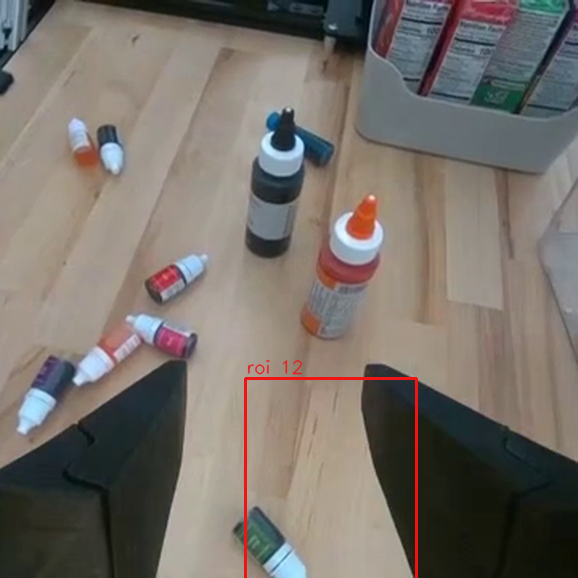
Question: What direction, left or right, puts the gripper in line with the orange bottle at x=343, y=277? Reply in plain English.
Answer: Right, as far as I can tell.

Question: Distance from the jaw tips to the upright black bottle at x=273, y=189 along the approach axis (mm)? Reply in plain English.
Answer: Roughly 241 mm ahead of the tips.

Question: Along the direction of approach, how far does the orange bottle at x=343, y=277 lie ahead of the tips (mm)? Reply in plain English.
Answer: Looks like 186 mm.

